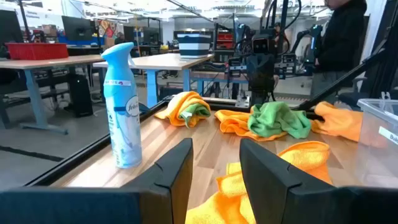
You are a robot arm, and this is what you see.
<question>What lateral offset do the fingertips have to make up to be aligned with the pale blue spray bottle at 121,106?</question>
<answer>I'd say 0.155 meters left.</answer>
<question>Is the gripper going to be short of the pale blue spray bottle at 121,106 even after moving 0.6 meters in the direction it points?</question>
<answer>No.</answer>
